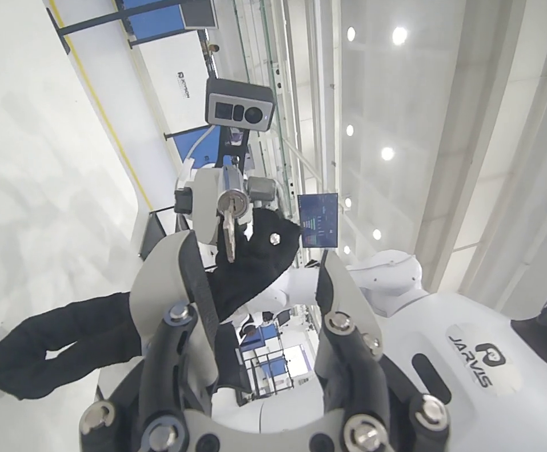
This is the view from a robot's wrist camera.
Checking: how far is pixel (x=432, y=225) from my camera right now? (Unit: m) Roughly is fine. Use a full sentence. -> Looking through the camera, pixel (x=432, y=225) is about 5.2 metres away.
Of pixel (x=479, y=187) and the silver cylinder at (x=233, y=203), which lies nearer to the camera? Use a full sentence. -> Of pixel (x=479, y=187) and the silver cylinder at (x=233, y=203), the camera is closer to the silver cylinder at (x=233, y=203).
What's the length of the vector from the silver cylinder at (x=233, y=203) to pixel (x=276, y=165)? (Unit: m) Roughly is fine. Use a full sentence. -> The actual distance between the silver cylinder at (x=233, y=203) and pixel (x=276, y=165) is close to 6.3 metres.
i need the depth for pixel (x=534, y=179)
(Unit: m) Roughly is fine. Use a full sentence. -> The z-distance from the camera to pixel (x=534, y=179) is 3.6 metres.
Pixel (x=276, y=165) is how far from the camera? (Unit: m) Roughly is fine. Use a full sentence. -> The camera's distance to pixel (x=276, y=165) comes out to 6.3 metres.
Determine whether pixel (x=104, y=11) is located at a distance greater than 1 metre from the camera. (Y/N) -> Y
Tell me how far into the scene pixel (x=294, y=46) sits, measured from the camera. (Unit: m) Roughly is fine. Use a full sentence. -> The image puts pixel (x=294, y=46) at a depth of 5.2 metres.
